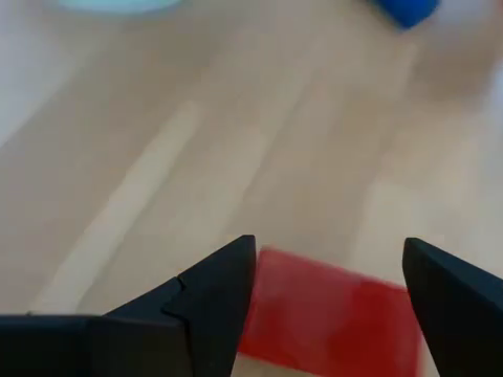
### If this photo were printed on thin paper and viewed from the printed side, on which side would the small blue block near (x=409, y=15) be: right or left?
Right.

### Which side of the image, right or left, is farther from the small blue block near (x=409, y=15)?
Left.

